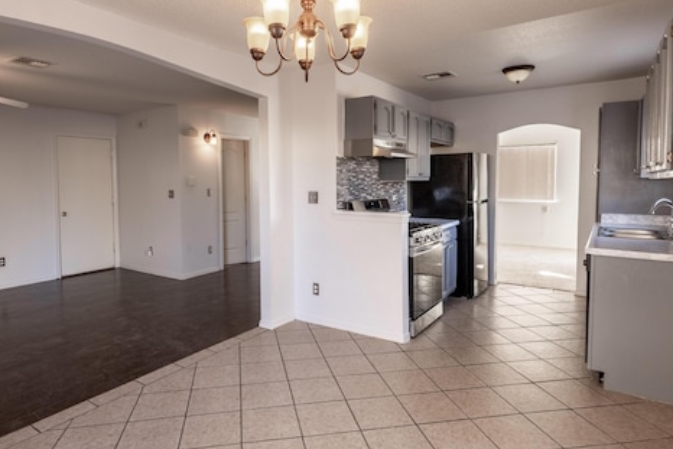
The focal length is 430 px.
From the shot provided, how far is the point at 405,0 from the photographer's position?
2457mm

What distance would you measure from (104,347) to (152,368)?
69cm

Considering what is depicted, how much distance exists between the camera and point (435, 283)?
413cm

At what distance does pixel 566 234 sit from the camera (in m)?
8.17

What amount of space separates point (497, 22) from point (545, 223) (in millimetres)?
6318

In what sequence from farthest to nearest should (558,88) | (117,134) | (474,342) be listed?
(117,134), (558,88), (474,342)

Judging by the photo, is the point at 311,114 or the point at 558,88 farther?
the point at 558,88

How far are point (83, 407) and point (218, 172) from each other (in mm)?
4224

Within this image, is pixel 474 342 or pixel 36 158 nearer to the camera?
pixel 474 342

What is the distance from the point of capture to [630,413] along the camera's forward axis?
8.66 feet

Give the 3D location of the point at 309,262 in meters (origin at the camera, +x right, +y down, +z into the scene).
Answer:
(-0.27, 0.34, 4.05)

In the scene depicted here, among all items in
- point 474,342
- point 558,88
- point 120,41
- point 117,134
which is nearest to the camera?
point 120,41

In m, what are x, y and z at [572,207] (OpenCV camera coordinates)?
(4.26, -0.34, 8.17)

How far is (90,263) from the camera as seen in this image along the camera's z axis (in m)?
6.15

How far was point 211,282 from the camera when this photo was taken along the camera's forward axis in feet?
18.5

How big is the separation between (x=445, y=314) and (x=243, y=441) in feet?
8.86

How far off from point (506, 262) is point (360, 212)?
14.2 feet

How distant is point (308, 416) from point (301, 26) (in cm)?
205

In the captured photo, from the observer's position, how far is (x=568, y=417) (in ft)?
8.42

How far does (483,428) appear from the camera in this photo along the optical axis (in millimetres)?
2429

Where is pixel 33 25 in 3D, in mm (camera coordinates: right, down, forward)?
(-1655, -1089, 2147)

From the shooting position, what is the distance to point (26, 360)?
317cm

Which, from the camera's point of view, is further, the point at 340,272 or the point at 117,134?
the point at 117,134
